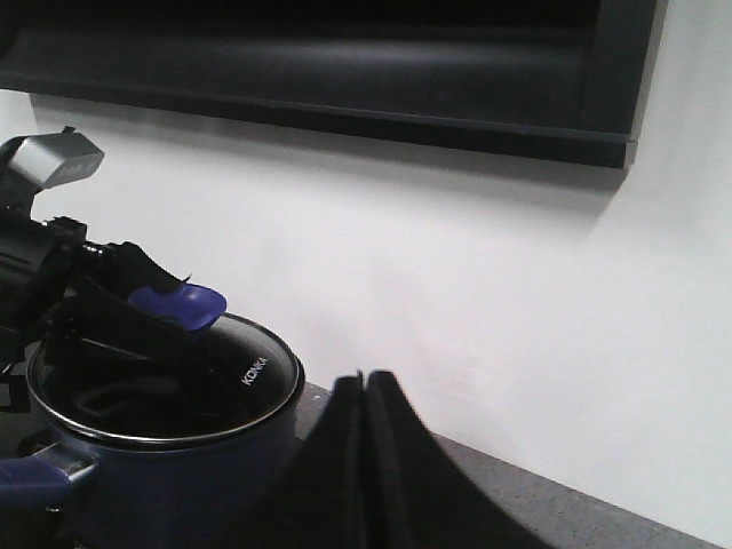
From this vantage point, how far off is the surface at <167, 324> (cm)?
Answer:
34.4 cm.
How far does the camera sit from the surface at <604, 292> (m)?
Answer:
0.476 m.
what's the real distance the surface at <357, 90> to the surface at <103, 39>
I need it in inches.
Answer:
15.4 in.
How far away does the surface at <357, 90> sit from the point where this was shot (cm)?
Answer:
51.4 cm.
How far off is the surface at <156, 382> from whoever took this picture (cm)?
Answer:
36.9 cm.
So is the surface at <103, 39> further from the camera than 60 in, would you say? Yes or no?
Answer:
No.
